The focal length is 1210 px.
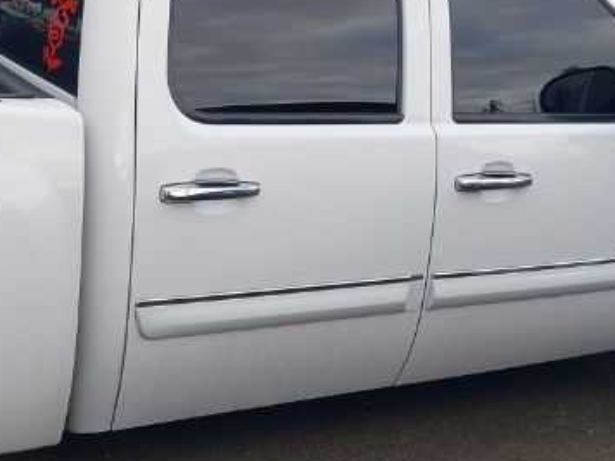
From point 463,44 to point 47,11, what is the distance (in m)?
1.36

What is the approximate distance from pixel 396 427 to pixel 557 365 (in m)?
1.16

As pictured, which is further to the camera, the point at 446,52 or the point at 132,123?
the point at 446,52

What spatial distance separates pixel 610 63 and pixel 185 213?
184 centimetres

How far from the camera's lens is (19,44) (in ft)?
11.8

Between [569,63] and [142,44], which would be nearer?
[142,44]

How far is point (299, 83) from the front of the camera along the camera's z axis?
3618 mm

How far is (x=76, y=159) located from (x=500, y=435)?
6.92ft

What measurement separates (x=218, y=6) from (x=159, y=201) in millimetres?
628

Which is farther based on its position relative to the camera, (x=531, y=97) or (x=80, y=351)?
(x=531, y=97)

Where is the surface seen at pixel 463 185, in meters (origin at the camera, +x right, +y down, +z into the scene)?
(0.49, -0.15, 3.87)

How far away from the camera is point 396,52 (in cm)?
380

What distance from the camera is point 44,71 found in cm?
341

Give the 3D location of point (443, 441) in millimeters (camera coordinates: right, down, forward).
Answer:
(474, 739, 4394)

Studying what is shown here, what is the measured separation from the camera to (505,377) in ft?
16.7

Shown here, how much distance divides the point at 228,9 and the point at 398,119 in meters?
0.65

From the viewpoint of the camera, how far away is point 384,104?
3766 millimetres

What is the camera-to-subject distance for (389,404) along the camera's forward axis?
15.2ft

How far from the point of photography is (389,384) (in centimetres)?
412

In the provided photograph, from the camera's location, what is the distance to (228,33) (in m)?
3.48

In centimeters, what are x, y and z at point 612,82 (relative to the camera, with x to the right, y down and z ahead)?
(108, -53, 435)
